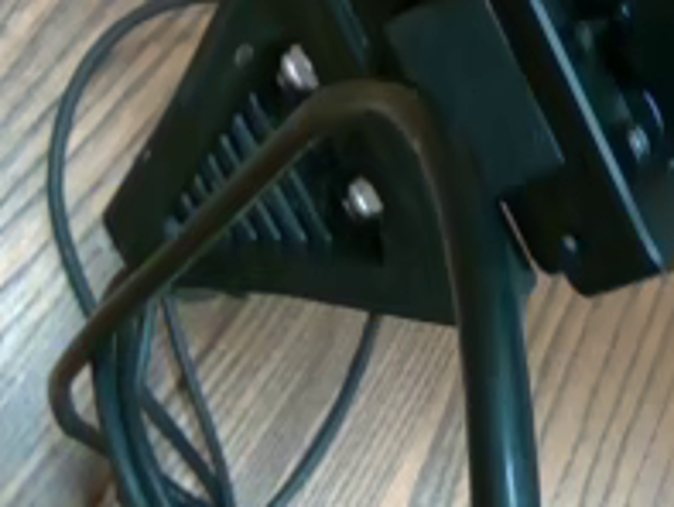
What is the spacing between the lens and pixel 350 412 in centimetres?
34.1

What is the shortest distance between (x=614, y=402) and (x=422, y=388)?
0.232 feet

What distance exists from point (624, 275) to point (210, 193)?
8.1cm

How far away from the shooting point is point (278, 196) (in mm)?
188

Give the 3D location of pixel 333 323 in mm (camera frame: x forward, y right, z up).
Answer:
(345, 0, -22)

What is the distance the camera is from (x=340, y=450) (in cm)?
33.8

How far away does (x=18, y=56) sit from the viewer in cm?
33.3

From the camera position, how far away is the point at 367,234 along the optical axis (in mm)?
179

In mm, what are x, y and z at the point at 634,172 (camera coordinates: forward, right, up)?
(144, 39, 11)

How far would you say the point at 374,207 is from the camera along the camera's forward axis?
0.586ft

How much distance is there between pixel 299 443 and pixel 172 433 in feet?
0.12

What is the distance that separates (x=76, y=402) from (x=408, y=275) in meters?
0.17

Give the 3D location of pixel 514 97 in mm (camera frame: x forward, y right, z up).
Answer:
(141, 23, 20)

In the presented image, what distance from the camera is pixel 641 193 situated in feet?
0.47

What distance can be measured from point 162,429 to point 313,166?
15.8 centimetres

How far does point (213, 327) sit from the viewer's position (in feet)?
1.09

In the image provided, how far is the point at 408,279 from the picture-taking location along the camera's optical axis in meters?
0.17
